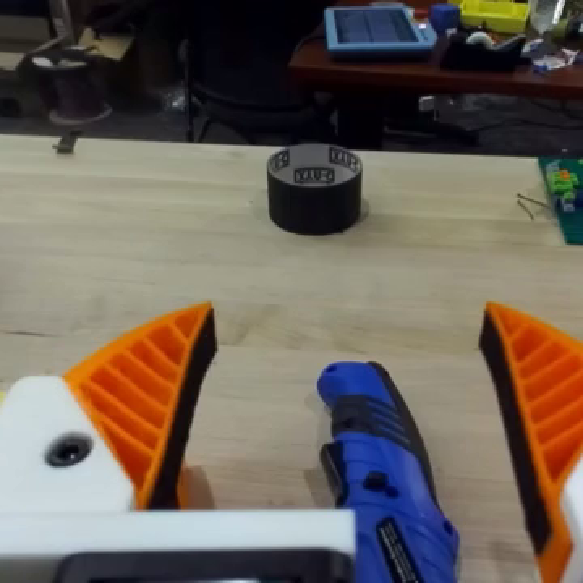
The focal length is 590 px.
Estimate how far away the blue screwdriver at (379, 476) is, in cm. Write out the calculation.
Actual size: about 5.2 cm
Opposite edges: (330, 491), (428, 462)
Size in the image = sqrt((428 - 330)^2 + (491 - 462)^2) = 102 px
Depth = focal length * actual size / size in the image = 590 * 5.2 / 102 = 30.1 cm
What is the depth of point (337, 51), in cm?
122.8
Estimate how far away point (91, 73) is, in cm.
307.1
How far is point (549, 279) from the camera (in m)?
0.479
